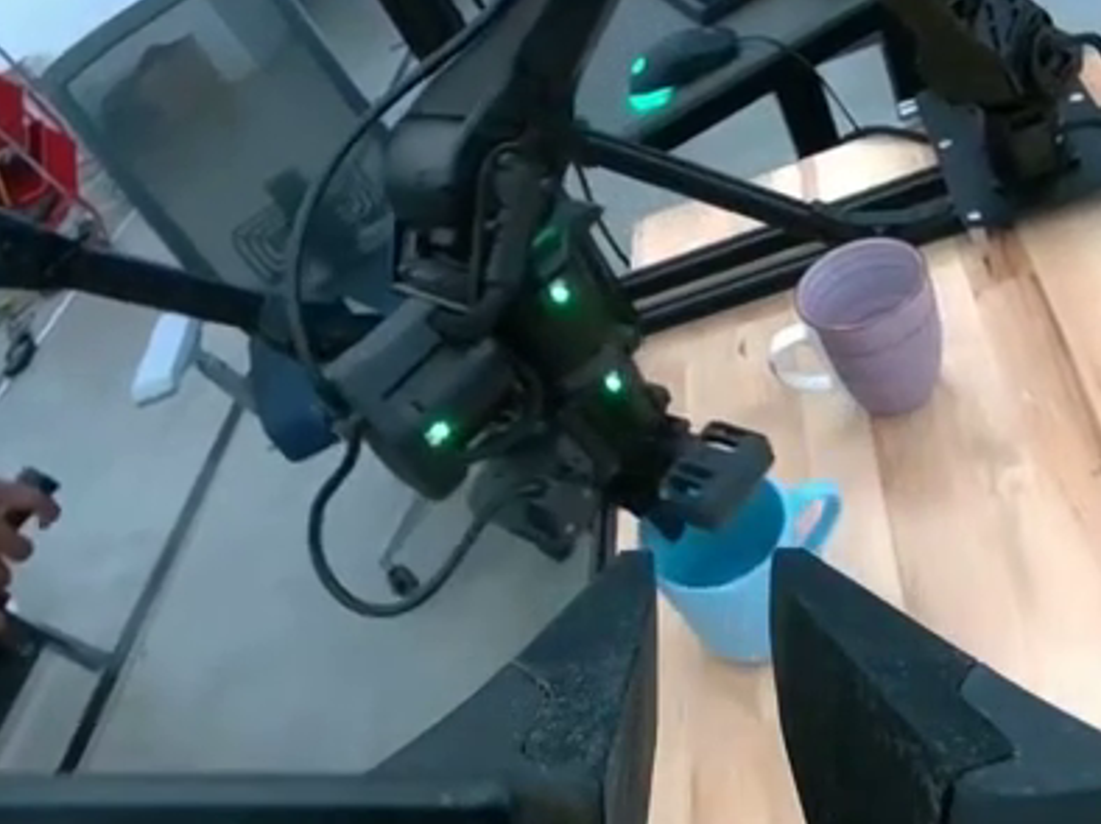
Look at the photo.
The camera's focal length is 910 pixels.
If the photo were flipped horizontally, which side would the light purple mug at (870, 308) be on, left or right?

Left.

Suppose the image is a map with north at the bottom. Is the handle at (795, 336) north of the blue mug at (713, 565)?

No.

